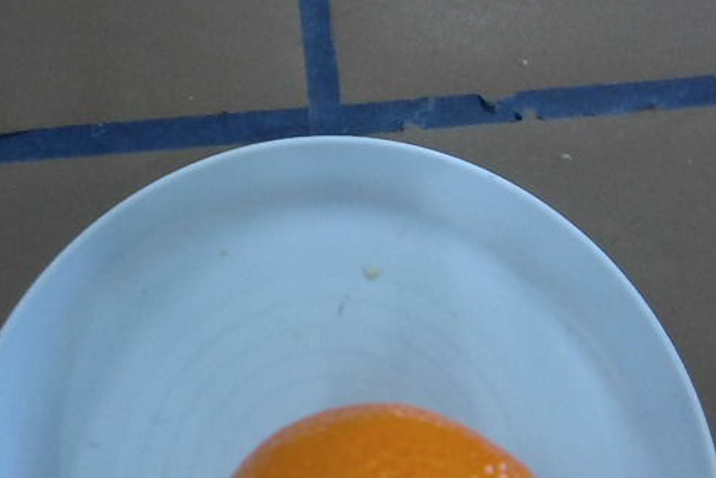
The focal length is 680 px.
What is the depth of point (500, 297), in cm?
19.1
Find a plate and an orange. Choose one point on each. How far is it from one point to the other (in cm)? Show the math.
Plate: pixel (283, 281), depth ≈ 19.2 cm
Orange: pixel (360, 465), depth ≈ 15.6 cm
Difference in the image plane ≈ 4.1 cm
Depth difference = 19.2 − 15.6 = 3.6 cm
Total distance = √(difference in the image plane² + depth difference²) = √(4.1² + 3.6²) = 5.5 cm
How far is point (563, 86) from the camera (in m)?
0.21
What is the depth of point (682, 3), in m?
0.21
